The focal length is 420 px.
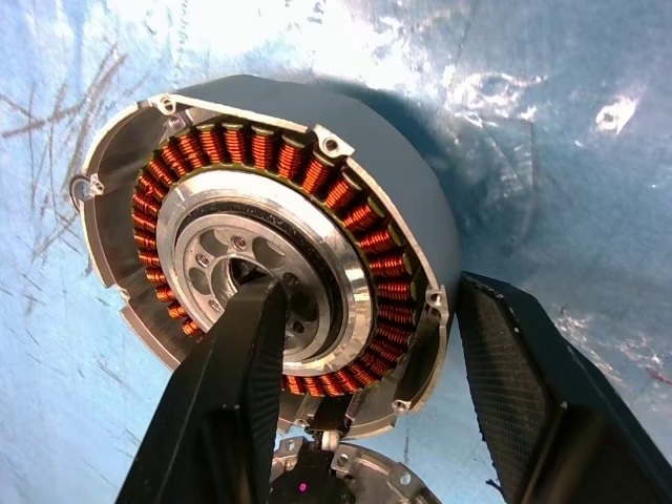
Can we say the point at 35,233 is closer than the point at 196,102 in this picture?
No

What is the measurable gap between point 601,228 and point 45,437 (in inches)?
14.05

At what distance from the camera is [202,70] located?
0.121m

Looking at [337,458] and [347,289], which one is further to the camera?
[337,458]

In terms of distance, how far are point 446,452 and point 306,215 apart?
0.309 feet

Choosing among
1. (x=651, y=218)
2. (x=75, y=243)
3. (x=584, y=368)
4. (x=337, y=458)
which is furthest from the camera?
(x=75, y=243)

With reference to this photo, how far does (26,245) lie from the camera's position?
20.0 centimetres

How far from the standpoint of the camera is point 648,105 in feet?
0.268

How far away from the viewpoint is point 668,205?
88 millimetres

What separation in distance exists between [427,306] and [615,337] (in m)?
0.052

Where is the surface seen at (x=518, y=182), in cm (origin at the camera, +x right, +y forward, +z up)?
(4.3, 9.8, 1.7)

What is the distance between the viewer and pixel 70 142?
15.8 cm

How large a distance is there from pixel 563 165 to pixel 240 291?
0.255 feet

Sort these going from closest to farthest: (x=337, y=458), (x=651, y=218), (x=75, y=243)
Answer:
(x=651, y=218) → (x=337, y=458) → (x=75, y=243)

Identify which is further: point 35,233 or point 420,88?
point 35,233

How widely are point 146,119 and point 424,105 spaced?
68 millimetres

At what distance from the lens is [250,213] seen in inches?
3.65

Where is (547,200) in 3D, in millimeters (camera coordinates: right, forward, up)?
(50, 97, 13)

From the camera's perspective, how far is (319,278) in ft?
0.305

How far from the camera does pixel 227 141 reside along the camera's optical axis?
8.9cm

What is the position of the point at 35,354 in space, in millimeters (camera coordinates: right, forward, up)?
(-180, 244, -60)

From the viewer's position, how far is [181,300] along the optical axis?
11.8cm

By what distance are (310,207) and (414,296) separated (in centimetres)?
3.1
